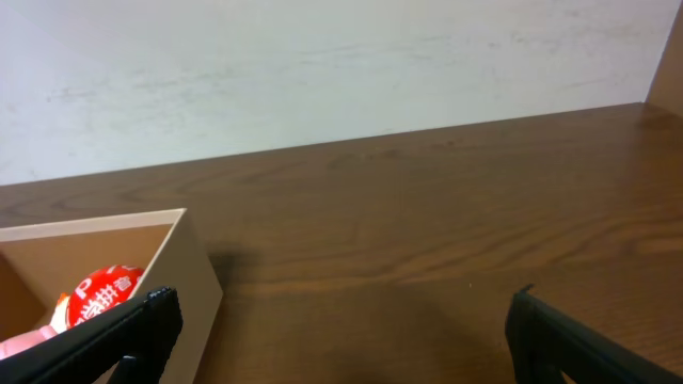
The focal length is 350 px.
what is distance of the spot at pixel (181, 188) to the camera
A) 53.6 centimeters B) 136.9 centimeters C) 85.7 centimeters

A)

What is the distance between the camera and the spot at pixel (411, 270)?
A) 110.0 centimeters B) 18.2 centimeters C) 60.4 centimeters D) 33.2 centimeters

D)

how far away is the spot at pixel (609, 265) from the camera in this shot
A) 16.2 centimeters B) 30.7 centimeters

B)

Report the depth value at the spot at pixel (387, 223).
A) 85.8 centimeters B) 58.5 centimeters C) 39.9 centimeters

C)

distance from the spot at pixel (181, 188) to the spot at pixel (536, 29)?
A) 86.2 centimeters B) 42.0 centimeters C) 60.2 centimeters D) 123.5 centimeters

C)

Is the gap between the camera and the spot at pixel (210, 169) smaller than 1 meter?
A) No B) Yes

B)

